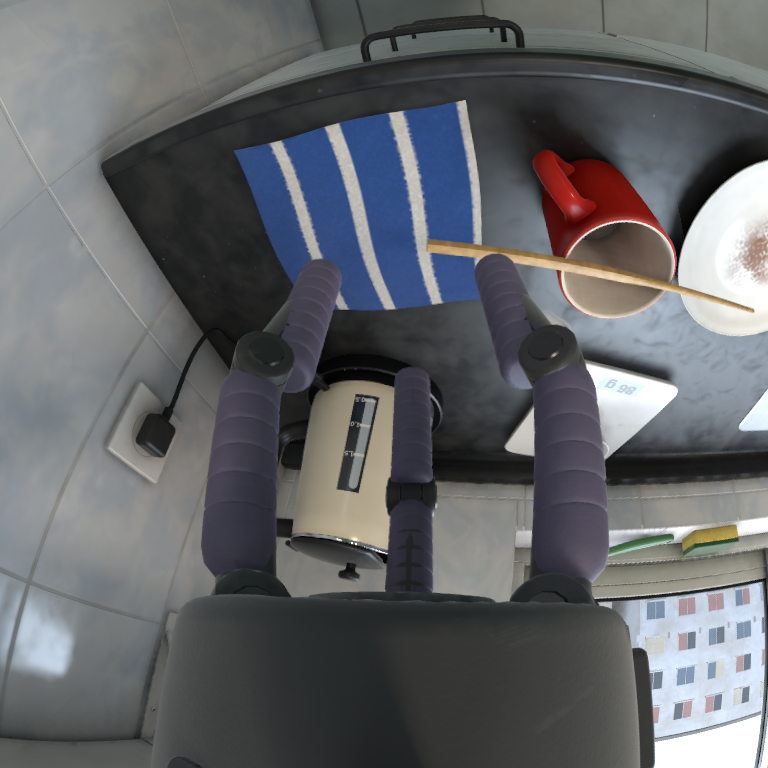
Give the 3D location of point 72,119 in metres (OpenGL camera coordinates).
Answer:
(-0.301, 0.255, -0.239)

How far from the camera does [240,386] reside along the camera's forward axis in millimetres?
79

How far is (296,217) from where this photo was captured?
0.325 metres

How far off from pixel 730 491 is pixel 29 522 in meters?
0.940

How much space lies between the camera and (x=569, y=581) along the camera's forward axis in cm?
4.9

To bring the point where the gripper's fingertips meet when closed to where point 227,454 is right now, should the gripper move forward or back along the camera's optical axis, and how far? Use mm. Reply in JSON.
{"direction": "back", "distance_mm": 60}

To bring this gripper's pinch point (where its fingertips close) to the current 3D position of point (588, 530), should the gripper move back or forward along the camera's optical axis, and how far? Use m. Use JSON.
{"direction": "back", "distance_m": 0.074}

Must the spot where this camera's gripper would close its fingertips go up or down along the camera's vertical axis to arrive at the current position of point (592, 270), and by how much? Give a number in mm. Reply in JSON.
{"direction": "up", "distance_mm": 49}

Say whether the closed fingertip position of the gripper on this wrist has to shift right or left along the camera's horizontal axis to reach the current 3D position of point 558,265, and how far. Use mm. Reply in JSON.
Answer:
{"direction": "right", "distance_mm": 93}

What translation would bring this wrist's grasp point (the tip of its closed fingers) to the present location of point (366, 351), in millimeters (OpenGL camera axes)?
(-29, 21, -333)

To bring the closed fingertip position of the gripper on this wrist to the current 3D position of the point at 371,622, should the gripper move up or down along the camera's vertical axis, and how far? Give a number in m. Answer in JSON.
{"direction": "down", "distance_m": 0.040}

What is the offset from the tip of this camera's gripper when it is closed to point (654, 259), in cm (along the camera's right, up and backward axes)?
(17.4, 6.7, -8.8)

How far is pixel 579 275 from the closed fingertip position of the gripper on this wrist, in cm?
19.5

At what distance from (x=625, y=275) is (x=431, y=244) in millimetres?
119

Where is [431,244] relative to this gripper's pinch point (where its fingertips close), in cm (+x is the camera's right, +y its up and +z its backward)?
(1.9, 6.2, -8.7)

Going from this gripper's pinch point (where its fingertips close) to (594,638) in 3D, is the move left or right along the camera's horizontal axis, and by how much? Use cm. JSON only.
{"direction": "right", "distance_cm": 1.6}

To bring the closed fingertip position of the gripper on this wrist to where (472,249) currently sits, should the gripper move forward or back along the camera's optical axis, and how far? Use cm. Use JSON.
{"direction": "forward", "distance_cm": 8.4}

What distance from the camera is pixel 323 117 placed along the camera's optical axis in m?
0.247

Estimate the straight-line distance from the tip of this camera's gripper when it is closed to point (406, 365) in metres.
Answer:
0.334
